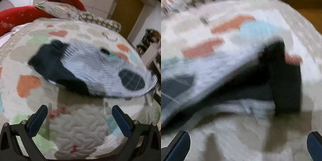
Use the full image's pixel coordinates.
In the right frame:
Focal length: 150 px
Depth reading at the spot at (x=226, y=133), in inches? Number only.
5.6
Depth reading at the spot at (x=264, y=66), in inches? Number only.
5.7
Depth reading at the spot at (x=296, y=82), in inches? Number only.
5.6
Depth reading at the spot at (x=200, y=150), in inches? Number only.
5.1
